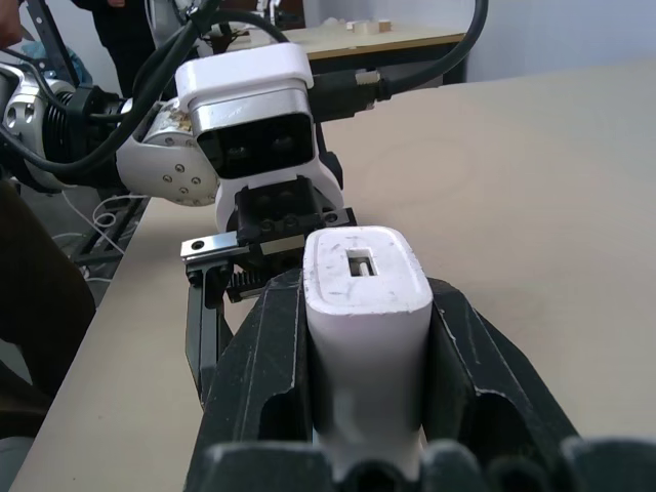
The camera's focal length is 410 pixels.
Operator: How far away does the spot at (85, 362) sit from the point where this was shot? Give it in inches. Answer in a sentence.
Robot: It's 8.0 inches away.
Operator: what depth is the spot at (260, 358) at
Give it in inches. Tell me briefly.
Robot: 2.4 inches, roughly.
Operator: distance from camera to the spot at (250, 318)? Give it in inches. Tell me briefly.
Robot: Close to 2.8 inches.
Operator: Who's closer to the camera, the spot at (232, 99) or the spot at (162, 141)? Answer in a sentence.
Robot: It looks like the spot at (232, 99) is nearer.
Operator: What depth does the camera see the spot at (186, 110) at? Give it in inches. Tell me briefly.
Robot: Estimated at 5.6 inches.
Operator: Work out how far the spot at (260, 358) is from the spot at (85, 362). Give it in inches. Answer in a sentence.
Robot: My estimate is 7.3 inches.
